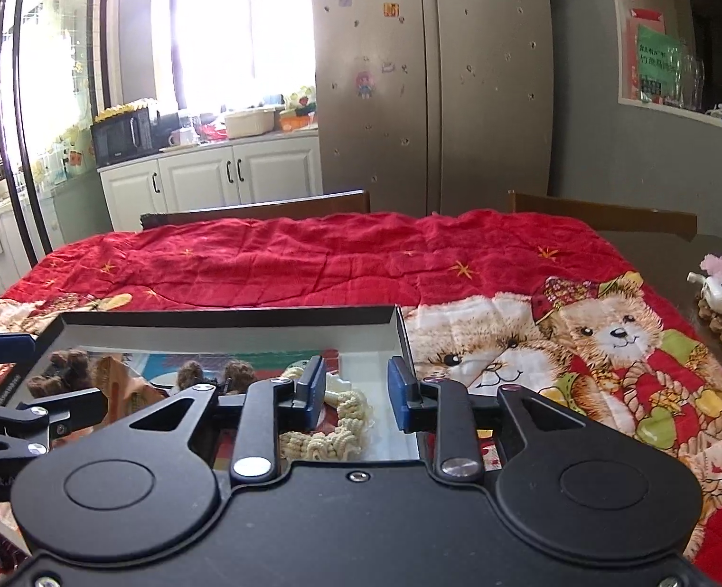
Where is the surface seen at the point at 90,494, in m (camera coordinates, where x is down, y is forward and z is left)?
(0.034, 0.039, 0.045)

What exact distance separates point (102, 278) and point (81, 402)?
1.140ft

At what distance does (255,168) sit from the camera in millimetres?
1577

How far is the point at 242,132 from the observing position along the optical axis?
1549 mm

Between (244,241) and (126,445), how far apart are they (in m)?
0.422

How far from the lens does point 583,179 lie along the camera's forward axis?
1071mm

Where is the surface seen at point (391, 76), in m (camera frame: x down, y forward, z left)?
(-0.751, 1.064, -0.108)

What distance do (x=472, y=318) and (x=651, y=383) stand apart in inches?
6.54

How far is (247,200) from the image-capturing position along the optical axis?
1.654 m

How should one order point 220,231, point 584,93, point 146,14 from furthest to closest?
point 146,14 > point 584,93 > point 220,231

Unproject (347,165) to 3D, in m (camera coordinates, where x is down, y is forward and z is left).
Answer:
(-0.464, 1.234, 0.048)

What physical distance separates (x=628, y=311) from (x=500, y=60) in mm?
1156

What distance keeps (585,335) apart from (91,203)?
7.765 feet

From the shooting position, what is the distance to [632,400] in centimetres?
19.0

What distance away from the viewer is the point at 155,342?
25.5 cm

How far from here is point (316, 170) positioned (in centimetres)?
158.3

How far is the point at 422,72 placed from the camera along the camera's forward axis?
3.450ft

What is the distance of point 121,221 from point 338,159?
1.410m

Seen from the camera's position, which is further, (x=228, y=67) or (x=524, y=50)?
(x=228, y=67)

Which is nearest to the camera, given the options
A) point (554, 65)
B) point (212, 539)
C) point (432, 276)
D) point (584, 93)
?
point (212, 539)

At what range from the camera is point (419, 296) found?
0.327 meters

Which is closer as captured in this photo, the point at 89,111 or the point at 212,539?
the point at 212,539

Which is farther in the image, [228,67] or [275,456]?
[228,67]
